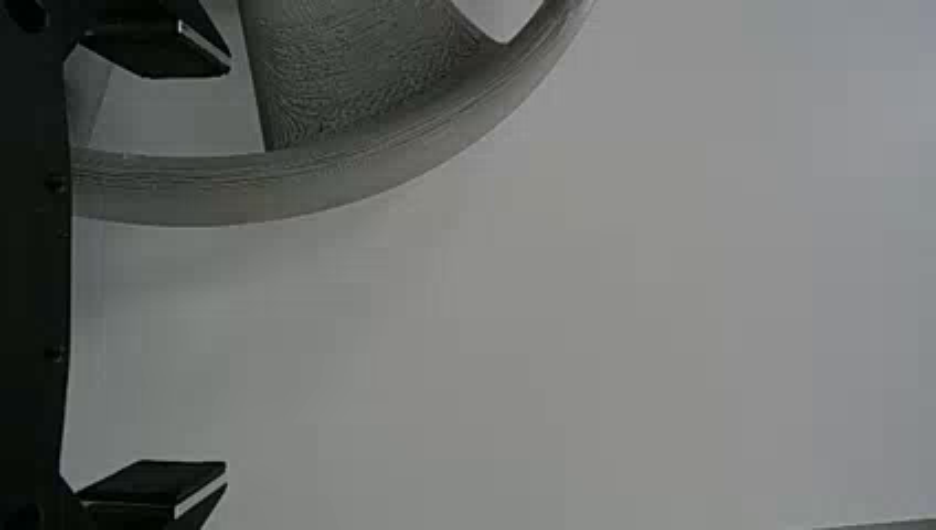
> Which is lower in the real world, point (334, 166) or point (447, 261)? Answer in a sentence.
It's point (447, 261).
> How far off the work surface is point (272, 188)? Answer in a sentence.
It's 0.096 meters up.
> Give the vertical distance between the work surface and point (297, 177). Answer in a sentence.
Its height is 0.098 meters.
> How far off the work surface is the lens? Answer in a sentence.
The camera is at 0.227 meters.
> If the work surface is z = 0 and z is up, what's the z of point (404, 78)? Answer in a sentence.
Its height is 0.075 meters.
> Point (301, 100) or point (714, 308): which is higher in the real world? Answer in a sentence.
Point (301, 100) is higher.
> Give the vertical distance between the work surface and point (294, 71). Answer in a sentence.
Its height is 0.075 meters.
